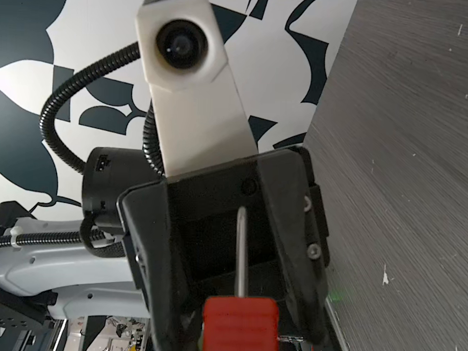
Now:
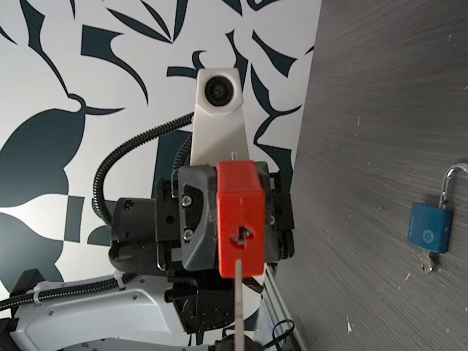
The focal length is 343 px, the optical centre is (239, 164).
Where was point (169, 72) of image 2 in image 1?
out of view
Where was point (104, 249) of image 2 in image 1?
[99, 132]
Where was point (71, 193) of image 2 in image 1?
[57, 62]
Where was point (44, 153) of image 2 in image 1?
[18, 5]
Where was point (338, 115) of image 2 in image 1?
[420, 14]
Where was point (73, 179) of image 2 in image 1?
[59, 45]
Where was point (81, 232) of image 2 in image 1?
[71, 110]
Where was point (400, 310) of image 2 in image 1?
out of view
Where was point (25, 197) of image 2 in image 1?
[0, 61]
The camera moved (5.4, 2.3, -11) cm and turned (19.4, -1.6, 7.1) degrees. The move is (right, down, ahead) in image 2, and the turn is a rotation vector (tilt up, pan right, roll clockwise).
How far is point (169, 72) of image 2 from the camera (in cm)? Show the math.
Match in image 1: out of view, so can't triangulate
Depth by eye ≈ 72.9 cm
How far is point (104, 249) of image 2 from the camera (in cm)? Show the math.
Match in image 1: (99, 132)
Lens distortion: small, but non-square pixels can throw off triangulation
Depth by eye ≈ 76.1 cm
